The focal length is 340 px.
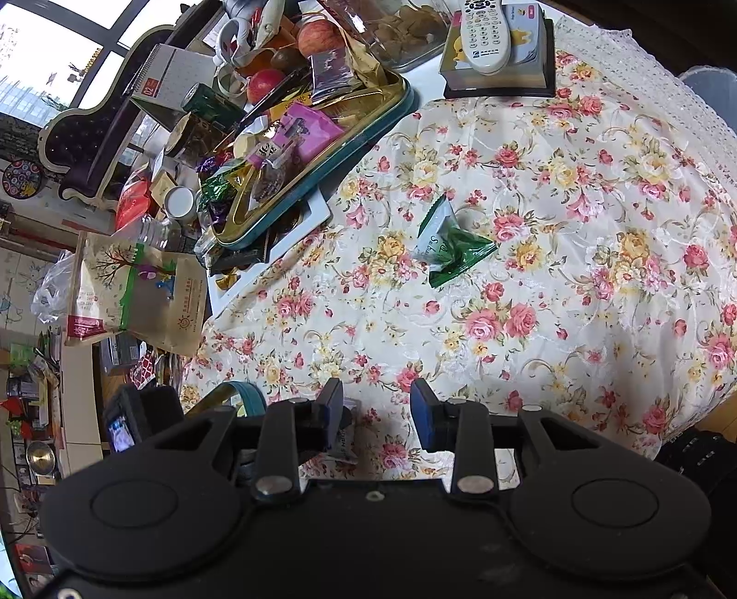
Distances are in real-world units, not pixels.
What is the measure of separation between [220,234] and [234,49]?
45.2 centimetres

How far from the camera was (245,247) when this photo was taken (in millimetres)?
398

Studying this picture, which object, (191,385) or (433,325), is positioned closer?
(433,325)

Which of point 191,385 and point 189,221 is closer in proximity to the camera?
point 191,385

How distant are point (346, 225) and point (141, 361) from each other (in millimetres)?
436

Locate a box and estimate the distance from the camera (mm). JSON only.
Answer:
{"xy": [526, 48], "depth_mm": 251}

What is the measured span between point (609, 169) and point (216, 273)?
504 millimetres

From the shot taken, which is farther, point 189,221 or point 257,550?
point 189,221

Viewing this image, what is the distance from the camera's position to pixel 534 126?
276 millimetres

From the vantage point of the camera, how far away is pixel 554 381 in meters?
0.24

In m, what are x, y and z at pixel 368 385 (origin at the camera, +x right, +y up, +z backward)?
(-0.008, -0.079, -0.321)

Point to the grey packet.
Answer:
(346, 433)

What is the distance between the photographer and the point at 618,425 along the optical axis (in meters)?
0.20

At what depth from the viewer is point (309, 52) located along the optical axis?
1.407 ft

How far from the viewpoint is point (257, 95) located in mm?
450

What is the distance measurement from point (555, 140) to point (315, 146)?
0.836 feet

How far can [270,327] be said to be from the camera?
40.5cm

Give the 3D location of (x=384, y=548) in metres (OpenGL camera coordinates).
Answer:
(0.001, -0.037, -0.042)

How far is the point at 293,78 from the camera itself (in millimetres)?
386
